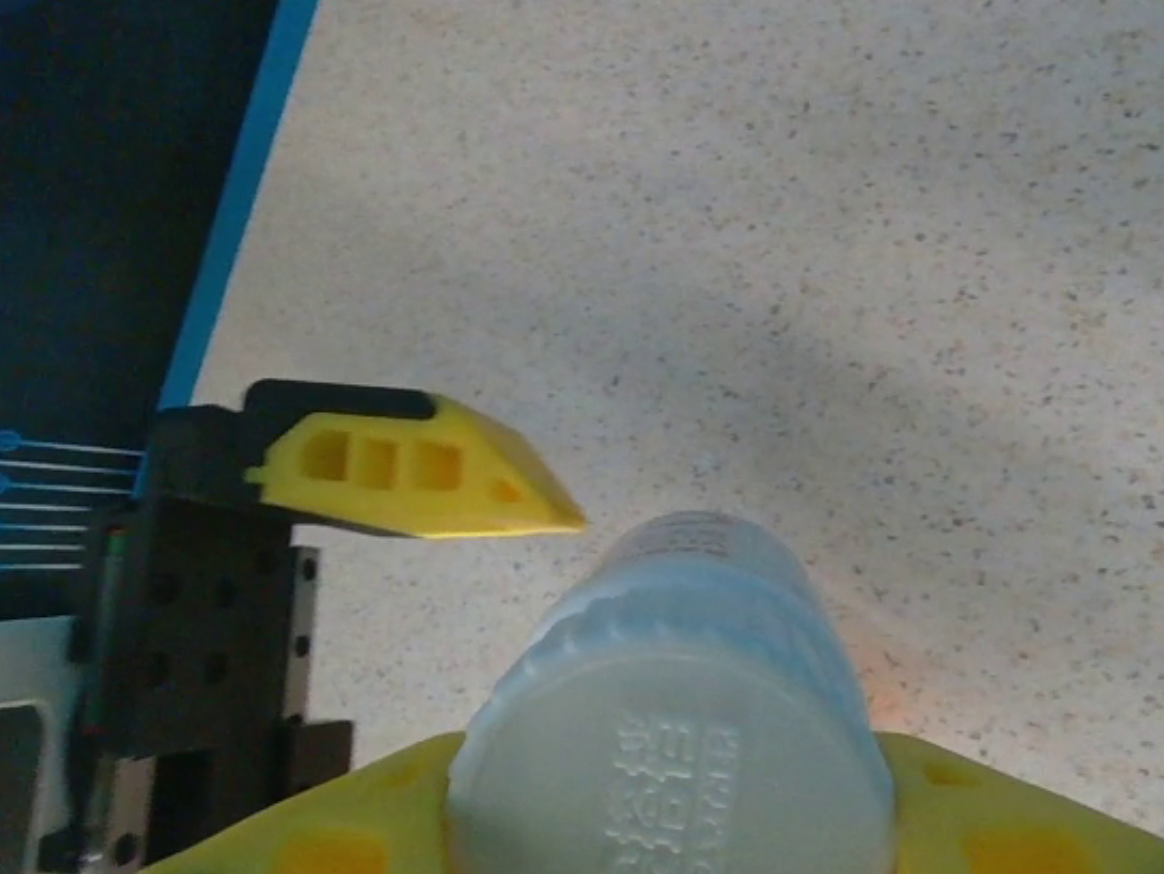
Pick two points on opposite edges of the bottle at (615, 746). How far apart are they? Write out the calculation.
Real size ≈ 3.7 cm
Edge pixels: (464, 746), (876, 746)
Size in pixels = 876 − 464 = 412 px
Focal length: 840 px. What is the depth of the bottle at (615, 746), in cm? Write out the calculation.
Depth = focal length × real size / size in pixels = 840 × 3.7 / 412 = 7.5 cm
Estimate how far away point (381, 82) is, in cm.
52.9
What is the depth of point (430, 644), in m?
0.447
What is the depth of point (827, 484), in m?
0.320
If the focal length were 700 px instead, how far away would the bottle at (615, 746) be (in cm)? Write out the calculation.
Depth = focal length × real size / size in pixels = 700 × 3.7 / 412 = 6.3 cm
